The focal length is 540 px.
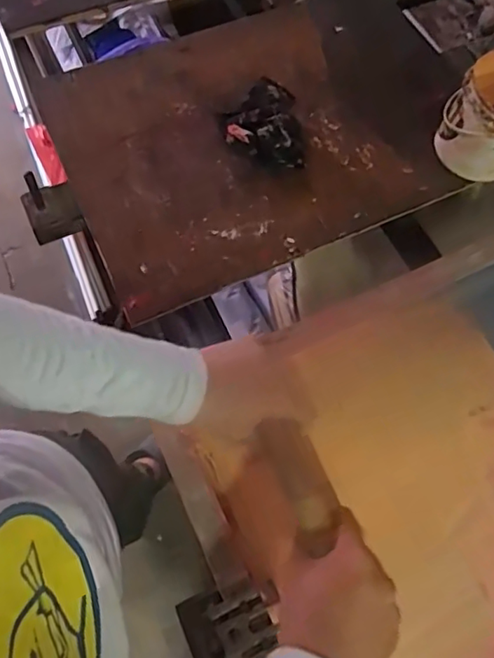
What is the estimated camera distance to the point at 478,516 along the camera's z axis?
0.620 m

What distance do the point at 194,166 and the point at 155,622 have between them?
3.489 feet

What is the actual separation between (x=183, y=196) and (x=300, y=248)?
167mm

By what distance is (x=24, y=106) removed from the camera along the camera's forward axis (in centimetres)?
168.8

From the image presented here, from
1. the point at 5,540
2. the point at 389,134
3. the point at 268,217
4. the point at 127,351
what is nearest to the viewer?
the point at 5,540

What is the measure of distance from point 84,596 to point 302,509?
0.745ft

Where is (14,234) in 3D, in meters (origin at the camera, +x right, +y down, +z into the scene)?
(-0.732, -0.300, 1.612)

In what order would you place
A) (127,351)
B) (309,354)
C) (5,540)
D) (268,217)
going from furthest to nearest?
(268,217), (309,354), (127,351), (5,540)

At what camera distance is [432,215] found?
1.621 m

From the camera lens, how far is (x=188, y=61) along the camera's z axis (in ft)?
2.510

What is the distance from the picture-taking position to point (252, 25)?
811 millimetres

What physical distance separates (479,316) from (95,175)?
1.675 feet

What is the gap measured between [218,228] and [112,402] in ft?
1.035

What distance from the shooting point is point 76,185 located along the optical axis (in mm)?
681

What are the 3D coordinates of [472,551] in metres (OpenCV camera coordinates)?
(0.217, 0.211, 0.609)

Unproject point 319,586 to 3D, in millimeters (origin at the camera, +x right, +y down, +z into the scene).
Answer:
(50, 187, 453)

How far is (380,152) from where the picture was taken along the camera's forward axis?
767mm

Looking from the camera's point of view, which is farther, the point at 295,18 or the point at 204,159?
the point at 295,18

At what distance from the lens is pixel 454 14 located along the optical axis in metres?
2.413

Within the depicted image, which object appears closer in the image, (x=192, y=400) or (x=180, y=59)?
(x=192, y=400)

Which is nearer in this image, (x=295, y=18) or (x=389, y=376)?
(x=389, y=376)

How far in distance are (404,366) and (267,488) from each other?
0.669 ft

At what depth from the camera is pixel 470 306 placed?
0.683 meters
